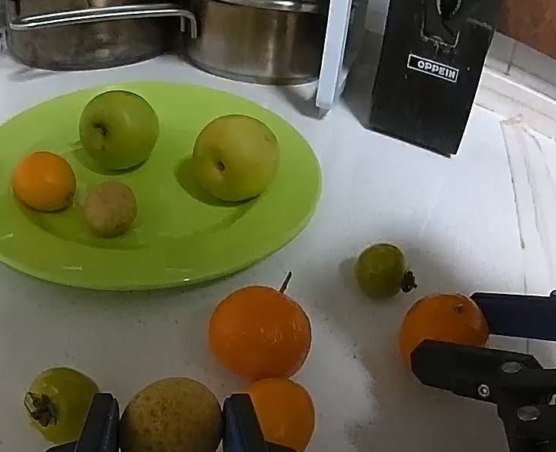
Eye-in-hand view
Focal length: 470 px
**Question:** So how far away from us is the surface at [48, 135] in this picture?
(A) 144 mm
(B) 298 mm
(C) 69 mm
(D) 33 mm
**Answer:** B

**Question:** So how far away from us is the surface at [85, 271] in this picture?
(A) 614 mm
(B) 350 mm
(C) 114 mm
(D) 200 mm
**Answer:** D

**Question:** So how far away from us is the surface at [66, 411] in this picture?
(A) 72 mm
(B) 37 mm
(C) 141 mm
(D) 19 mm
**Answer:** C

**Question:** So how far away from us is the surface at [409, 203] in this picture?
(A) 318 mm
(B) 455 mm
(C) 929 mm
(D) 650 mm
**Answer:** A

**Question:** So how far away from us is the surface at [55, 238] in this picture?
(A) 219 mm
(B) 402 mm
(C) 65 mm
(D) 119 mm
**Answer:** A

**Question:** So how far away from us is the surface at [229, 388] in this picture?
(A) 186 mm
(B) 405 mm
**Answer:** A

